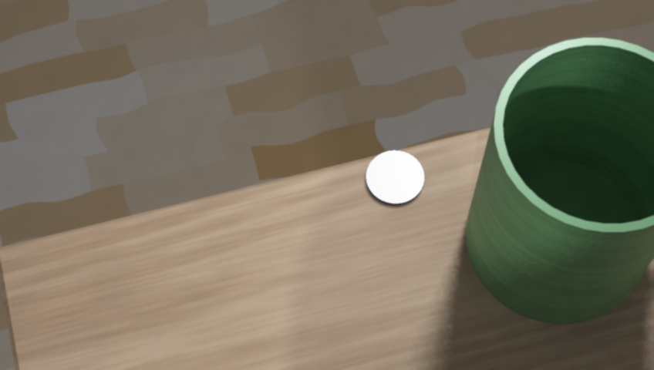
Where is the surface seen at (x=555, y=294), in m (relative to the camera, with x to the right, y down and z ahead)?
(0.085, 0.041, 0.461)

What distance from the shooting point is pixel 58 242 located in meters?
0.506

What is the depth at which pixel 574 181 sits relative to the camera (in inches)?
20.17

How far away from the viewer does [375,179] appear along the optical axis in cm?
51.5

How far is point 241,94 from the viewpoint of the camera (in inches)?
60.55

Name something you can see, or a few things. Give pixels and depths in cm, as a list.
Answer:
- coin (395, 177): 51.5 cm

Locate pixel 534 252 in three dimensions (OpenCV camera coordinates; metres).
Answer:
(0.073, 0.024, 0.436)

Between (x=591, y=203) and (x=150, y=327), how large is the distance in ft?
0.608

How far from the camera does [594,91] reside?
0.461 meters

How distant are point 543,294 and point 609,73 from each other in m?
0.086

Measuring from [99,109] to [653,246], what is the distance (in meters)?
1.172

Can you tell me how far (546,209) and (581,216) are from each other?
0.105 metres

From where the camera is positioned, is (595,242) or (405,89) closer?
(595,242)

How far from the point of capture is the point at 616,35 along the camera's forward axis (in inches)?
61.88

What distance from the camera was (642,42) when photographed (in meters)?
1.567

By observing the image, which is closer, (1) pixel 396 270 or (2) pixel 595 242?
(2) pixel 595 242

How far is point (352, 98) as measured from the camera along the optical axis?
153.5 centimetres

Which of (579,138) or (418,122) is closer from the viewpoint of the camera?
(579,138)
